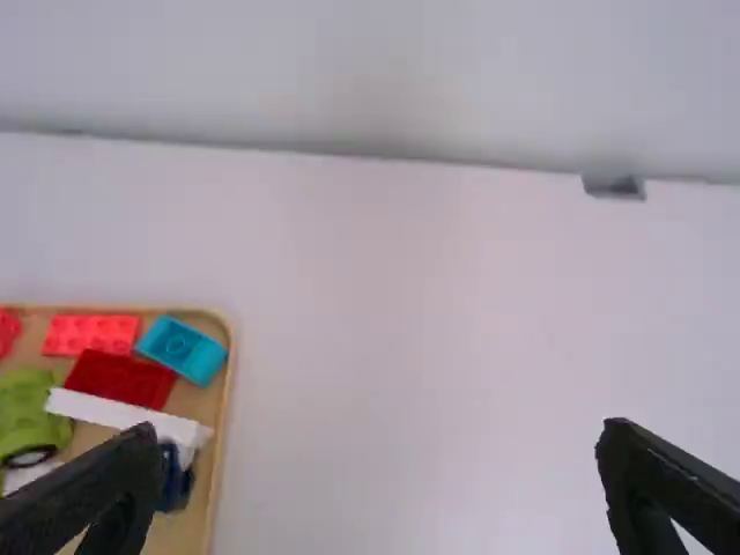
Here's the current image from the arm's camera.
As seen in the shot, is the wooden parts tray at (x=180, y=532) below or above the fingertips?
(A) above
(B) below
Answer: (B) below
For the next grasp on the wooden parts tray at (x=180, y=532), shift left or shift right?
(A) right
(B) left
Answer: (B) left
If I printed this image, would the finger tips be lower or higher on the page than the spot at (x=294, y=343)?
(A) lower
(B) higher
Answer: (A) lower
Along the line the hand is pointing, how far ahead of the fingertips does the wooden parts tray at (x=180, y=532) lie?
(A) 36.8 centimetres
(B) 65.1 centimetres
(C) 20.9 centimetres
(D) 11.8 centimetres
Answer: (D) 11.8 centimetres
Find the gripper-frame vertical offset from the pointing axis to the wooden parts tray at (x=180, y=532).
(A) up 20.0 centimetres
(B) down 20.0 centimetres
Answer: (B) down 20.0 centimetres
